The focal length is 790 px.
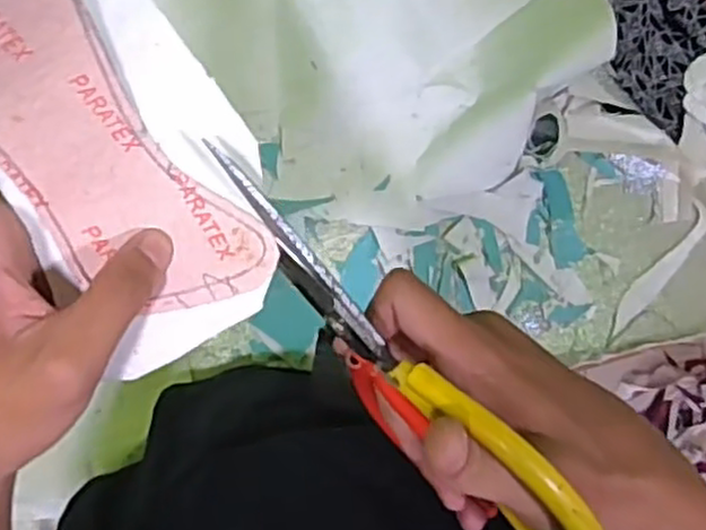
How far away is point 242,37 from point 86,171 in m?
0.424

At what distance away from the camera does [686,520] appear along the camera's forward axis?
0.324 meters

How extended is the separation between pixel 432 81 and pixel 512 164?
0.330ft

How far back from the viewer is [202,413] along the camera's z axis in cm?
53.3

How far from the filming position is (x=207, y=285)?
301mm

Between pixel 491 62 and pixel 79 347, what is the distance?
1.718ft

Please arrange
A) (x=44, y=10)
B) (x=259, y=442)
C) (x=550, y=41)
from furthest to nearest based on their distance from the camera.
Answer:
(x=550, y=41) > (x=259, y=442) > (x=44, y=10)

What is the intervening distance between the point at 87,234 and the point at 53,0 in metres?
0.098

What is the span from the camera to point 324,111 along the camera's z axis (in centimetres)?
67.8

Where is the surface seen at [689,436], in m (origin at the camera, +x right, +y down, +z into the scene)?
(0.631, 0.315, 1.557)

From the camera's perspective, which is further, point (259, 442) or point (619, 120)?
point (619, 120)

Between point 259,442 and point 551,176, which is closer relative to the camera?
point 259,442

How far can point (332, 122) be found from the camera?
681 mm

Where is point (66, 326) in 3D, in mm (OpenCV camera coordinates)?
(-94, 19, 257)

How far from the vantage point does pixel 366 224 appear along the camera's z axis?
2.262 ft

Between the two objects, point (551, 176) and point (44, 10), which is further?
point (551, 176)

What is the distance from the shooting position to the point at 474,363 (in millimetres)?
311

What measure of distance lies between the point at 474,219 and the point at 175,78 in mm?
456

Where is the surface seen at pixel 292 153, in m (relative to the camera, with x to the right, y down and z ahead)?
(-0.054, -0.099, 0.678)

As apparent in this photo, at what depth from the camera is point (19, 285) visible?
26.4 centimetres

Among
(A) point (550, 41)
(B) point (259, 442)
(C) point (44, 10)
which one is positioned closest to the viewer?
(C) point (44, 10)

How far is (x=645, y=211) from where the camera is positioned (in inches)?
28.67
